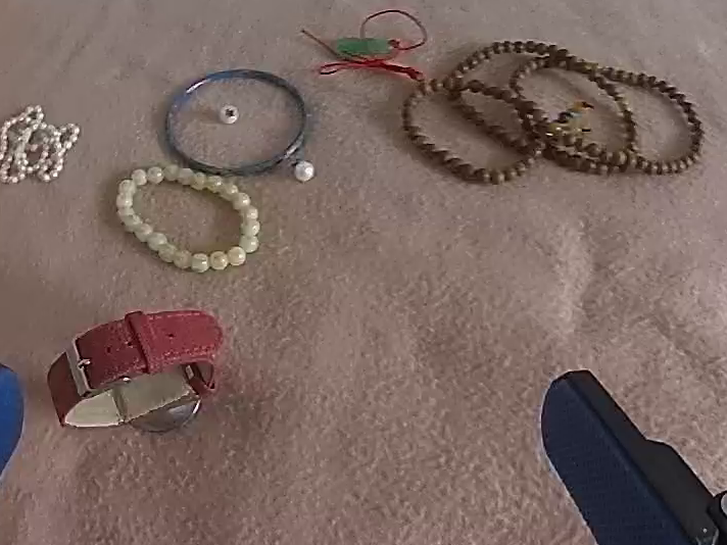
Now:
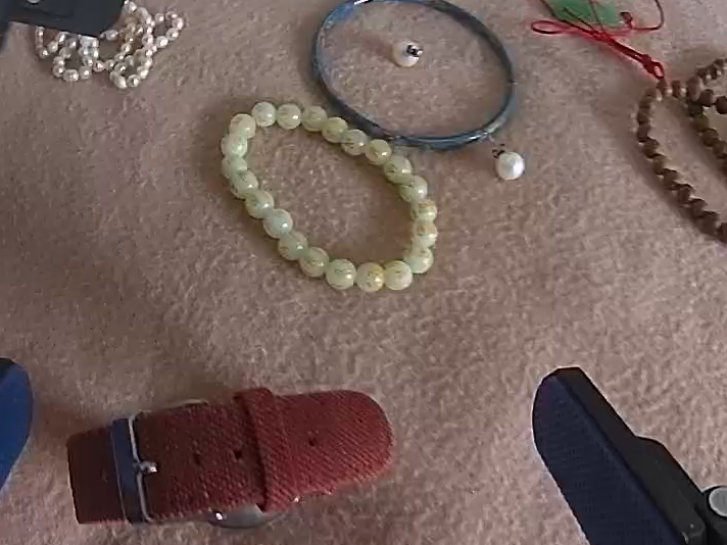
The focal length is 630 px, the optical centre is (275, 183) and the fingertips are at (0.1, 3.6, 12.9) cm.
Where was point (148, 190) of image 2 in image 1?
[75, 240]
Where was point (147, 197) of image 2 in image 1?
[75, 244]
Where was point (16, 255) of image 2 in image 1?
[0, 297]
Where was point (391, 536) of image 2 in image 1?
[261, 414]
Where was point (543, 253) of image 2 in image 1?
[336, 221]
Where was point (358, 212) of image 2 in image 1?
[208, 224]
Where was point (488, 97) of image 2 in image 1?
[289, 129]
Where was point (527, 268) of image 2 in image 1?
[325, 233]
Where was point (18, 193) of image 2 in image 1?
out of view
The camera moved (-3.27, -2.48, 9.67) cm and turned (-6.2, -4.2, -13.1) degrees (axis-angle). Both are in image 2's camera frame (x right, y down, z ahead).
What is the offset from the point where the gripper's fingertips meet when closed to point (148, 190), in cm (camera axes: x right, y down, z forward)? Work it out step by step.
Same point in image 1: (75, 240)
Lens distortion: small
Without the rotation = (75, 240) rotated by (6.2, 4.2, 13.1) degrees = (125, 131)
Shift in y = 131 - 190 = -59 px
Pixels from centre = 131 - 183 = -52 px
Depth = (focal length × move down - pixels from centre × move ahead) / shift = (630 × (-2.48) - (-52) × 9.67) / (-59) = (-1562.4 - (-502.84)) / (-59) = -1059.56 / (-59) = 18.0 cm
Right of the camera = (x - centre x) × depth / focal length = (148 - 275) × 18.0 / 630 = -3.6 cm
Down from the camera = (y - centre y) × depth / focal length = (190 - 183) × 18.0 / 630 = 0.2 cm
Offset = (right, down, depth) - fingertips = (-3.6, 0.2, 18.0) - (0.1, 3.6, 12.9) = (-3.7, -3.4, 5.1) cm
Would closing now pinch that exact spot? no
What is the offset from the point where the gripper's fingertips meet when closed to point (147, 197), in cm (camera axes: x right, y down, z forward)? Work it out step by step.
Same point in image 1: (75, 244)
Lens distortion: small
Without the rotation = (75, 244) rotated by (6.2, 4.2, 13.1) degrees = (124, 135)
Shift in y = 135 - 197 = -62 px
Pixels from centre = 135 - 183 = -48 px
Depth = (focal length × move down - pixels from centre × move ahead) / shift = (630 × (-2.48) - (-48) × 9.67) / (-62) = (-1562.4 - (-464.16)) / (-62) = -1098.24 / (-62) = 17.7 cm
Right of the camera = (x - centre x) × depth / focal length = (147 - 275) × 17.7 / 630 = -3.6 cm
Down from the camera = (y - centre y) × depth / focal length = (197 - 183) × 17.7 / 630 = 0.4 cm
Offset = (right, down, depth) - fingertips = (-3.6, 0.4, 17.7) - (0.1, 3.6, 12.9) = (-3.7, -3.2, 4.8) cm
Would closing now pinch that exact spot? no
